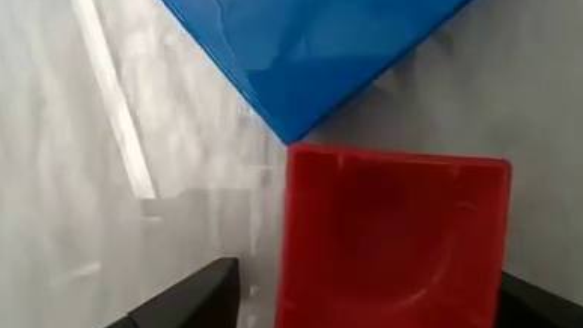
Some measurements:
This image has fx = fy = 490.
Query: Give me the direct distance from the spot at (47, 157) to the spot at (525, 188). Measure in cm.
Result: 10.5
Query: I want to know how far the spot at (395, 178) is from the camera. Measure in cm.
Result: 7.5
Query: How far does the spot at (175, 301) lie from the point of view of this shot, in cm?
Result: 8.1
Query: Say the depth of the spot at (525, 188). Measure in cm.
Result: 10.6
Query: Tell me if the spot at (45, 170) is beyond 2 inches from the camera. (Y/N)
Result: Y
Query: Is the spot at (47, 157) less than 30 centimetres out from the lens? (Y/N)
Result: Y
